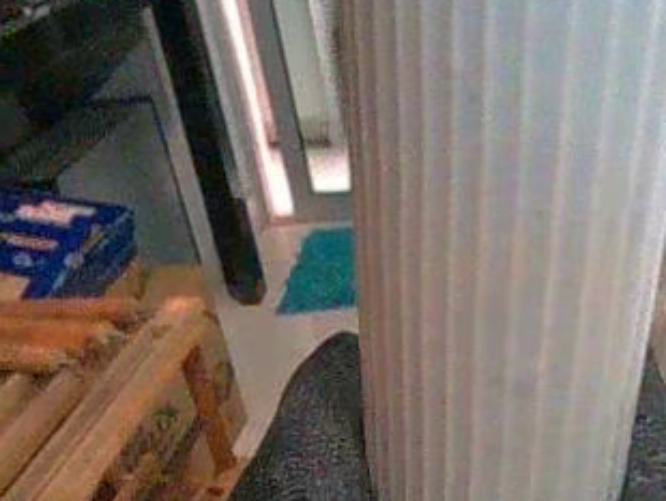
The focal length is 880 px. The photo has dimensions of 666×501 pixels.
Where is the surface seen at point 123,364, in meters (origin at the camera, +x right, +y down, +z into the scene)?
(-0.183, 0.100, 0.755)

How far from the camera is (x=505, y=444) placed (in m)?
0.060

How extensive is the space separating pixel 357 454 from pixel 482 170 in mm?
29

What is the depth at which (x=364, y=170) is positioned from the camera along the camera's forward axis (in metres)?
0.060

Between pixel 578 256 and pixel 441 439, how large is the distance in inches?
0.66

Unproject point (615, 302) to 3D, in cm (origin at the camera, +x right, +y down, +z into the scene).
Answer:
(1.9, 0.3, 5.7)

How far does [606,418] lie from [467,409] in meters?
0.010

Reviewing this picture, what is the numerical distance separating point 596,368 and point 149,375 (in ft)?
2.329

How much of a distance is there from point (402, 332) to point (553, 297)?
11 millimetres

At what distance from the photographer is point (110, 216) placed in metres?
1.086

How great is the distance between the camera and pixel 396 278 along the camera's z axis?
60 millimetres

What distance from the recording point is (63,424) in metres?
0.720

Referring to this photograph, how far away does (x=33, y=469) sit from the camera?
2.101 feet

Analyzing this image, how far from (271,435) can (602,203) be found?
0.120ft

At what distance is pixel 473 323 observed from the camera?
0.189ft

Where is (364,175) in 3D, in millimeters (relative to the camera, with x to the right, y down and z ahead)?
(2, -5, 60)

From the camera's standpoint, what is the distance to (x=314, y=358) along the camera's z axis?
0.085 metres

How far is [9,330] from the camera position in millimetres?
814
